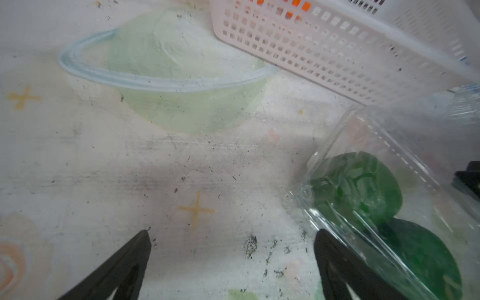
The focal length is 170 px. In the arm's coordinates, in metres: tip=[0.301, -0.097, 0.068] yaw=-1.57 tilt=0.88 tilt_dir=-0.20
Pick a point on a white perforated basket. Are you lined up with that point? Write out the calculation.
White perforated basket: at (384, 51)
Going straight down, the gripper lands at: (219, 232)
Gap right in the image ~ 0.154 m
Gap up in the image ~ 0.158 m
Image right, in the arm's axes = (cos(yaw), sin(yaw)) = (cos(-1.57), sin(-1.57)) = (0.001, -1.000)
Image up, in the arm's axes = (-sin(yaw), cos(yaw)) = (1.000, 0.001)
Move = gap right * image right + gap up * image up = 0.154 * (0.001, -1.000) + 0.158 * (1.000, 0.001) = (0.158, -0.154) m
Target = tip + move = (0.301, -0.097) + (0.158, -0.154) = (0.459, -0.251) m
Distance to move = sqrt(0.158**2 + (-0.154)**2) = 0.221 m
Lined up (within 0.02 m)? 0.221 >= 0.02, so no
